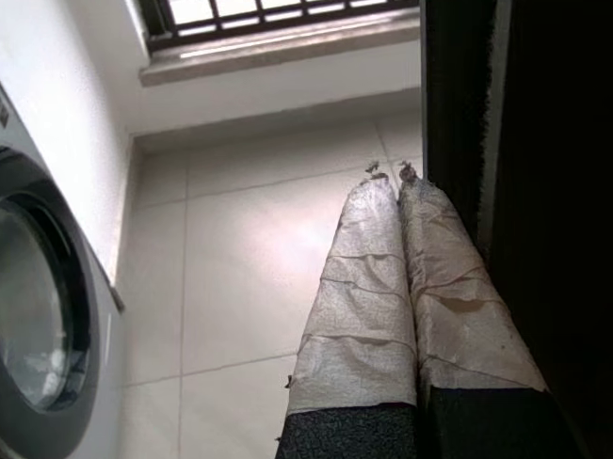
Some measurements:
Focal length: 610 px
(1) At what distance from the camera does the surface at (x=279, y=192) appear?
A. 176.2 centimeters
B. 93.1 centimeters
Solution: A.
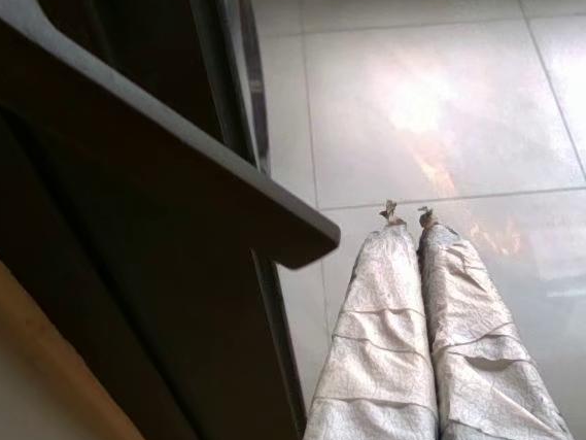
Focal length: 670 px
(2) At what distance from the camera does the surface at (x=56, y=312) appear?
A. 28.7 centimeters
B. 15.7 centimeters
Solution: A.
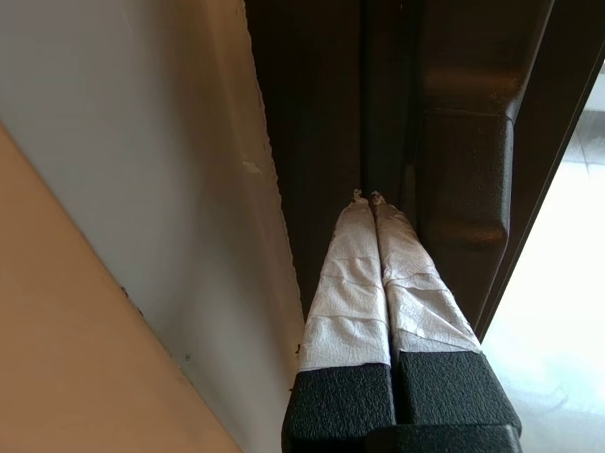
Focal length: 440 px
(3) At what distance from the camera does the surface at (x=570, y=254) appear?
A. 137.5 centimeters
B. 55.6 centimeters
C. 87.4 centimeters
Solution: A.
